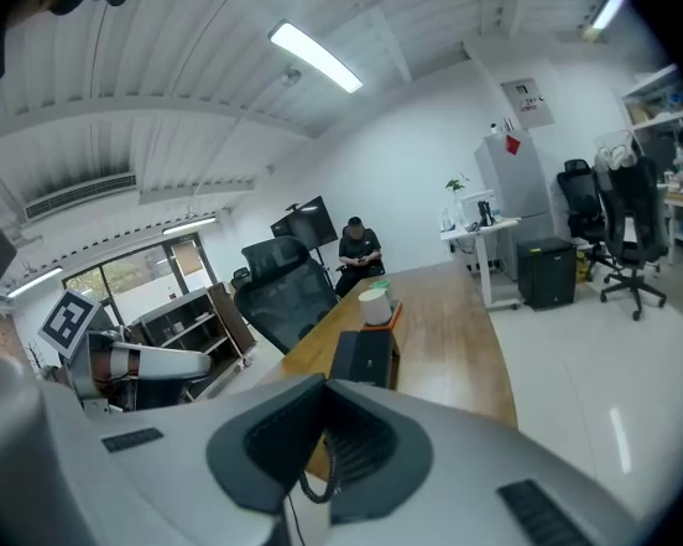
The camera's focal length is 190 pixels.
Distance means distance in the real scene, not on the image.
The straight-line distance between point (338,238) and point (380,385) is 2.6 m.
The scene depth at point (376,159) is 2.2 m.
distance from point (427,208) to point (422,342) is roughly 2.2 m
